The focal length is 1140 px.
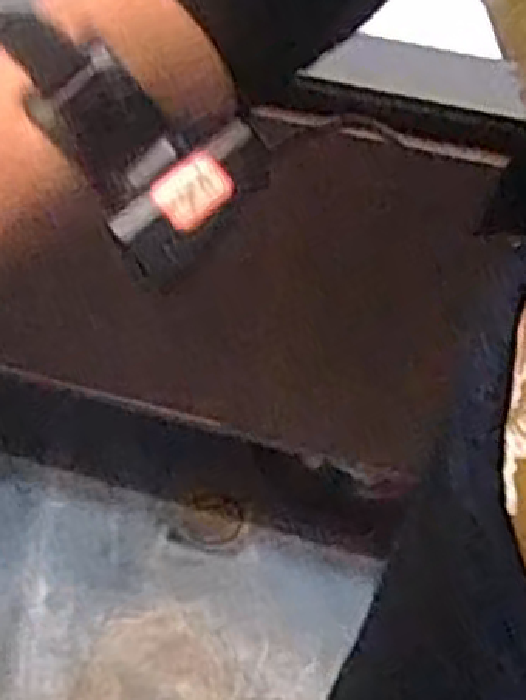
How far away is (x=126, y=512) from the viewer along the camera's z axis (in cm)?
149.1

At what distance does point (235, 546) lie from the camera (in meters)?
1.451

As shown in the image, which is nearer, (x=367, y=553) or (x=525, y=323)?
(x=525, y=323)

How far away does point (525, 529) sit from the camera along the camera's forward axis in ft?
1.370

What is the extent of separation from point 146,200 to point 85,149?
0.028 m

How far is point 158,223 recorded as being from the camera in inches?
16.27

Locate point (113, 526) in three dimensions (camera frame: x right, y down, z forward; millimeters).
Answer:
(-191, 226, 1474)

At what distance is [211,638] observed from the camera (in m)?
1.375

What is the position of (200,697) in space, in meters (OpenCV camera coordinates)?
(-0.072, 0.403, 1.337)

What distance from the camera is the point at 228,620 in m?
1.388

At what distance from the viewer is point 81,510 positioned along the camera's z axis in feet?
4.881

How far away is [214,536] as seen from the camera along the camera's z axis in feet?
4.802

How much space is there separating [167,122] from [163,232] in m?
0.042

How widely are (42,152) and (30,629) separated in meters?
1.074

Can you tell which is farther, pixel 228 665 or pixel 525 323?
pixel 228 665

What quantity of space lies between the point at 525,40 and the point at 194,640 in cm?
124.4

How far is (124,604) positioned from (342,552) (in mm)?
277

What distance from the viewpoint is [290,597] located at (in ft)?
4.597

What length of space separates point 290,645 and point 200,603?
4.78 inches

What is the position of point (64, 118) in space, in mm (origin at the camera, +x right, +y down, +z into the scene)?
(-71, -83, 404)

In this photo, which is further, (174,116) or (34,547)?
(34,547)
